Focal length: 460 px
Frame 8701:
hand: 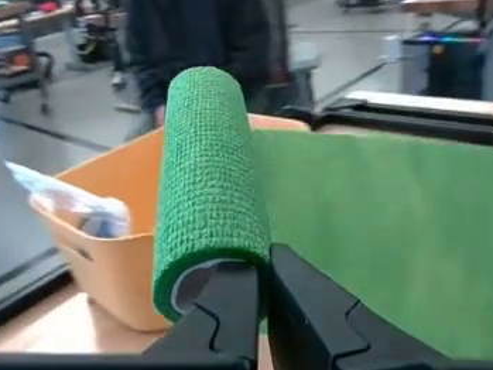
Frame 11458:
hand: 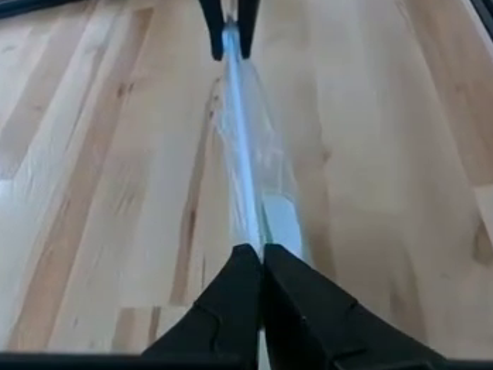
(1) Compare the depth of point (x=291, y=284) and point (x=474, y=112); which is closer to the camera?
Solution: point (x=291, y=284)
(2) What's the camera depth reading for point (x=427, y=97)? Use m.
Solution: 0.36 m
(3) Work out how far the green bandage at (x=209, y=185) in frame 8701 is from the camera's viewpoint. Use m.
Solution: 0.11 m
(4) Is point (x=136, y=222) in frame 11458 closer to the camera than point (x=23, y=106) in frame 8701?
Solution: yes
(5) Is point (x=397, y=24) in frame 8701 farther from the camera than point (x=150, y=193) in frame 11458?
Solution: yes
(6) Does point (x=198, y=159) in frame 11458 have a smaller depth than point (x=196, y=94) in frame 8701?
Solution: no
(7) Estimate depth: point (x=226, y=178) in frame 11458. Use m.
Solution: 0.35 m
